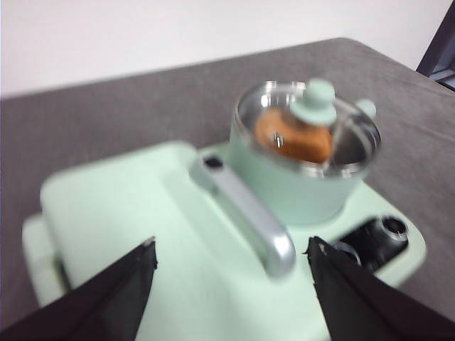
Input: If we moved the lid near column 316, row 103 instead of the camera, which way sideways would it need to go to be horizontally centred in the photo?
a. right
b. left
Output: b. left
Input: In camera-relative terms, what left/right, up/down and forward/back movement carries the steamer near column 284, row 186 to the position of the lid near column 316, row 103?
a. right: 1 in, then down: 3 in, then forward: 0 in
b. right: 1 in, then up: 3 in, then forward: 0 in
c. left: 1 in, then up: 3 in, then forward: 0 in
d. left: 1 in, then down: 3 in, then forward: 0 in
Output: b. right: 1 in, then up: 3 in, then forward: 0 in
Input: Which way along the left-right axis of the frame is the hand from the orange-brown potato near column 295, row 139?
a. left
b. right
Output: a. left
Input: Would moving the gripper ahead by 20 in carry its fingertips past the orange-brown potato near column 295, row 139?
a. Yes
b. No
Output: a. Yes
